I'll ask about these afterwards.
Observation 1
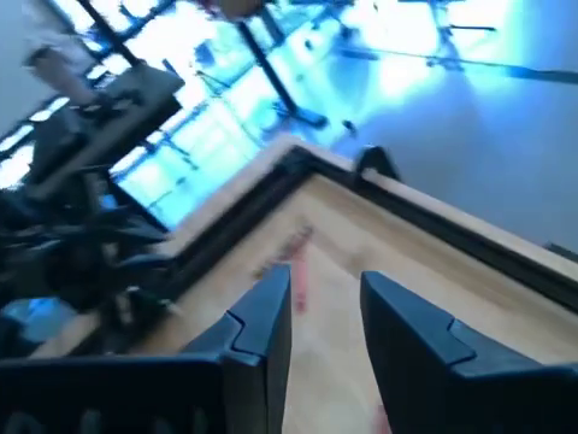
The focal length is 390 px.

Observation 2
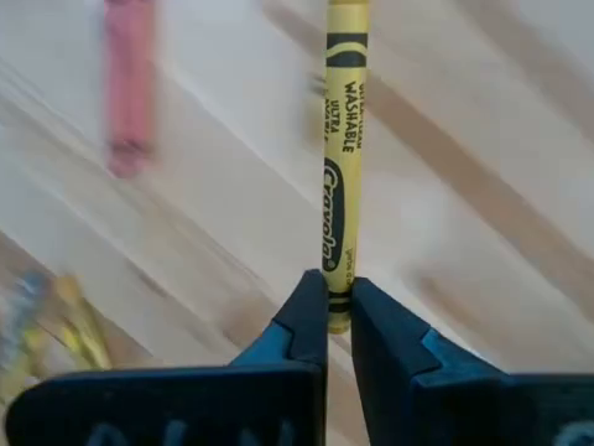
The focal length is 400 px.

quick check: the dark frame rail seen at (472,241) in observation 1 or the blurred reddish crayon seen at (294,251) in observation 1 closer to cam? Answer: The dark frame rail
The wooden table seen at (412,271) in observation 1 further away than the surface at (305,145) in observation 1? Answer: No
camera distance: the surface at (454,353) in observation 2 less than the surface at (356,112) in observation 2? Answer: Yes
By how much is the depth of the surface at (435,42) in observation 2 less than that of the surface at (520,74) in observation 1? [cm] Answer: 169.9 cm
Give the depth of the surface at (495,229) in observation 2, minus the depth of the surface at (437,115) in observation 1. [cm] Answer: -179.7 cm
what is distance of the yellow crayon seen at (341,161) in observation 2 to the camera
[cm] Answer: About 9.0 cm
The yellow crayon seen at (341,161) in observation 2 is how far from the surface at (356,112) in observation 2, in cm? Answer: About 1.1 cm
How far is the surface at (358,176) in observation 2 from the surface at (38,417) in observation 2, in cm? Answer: About 7.3 cm
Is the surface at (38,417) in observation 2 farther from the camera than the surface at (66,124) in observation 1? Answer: No
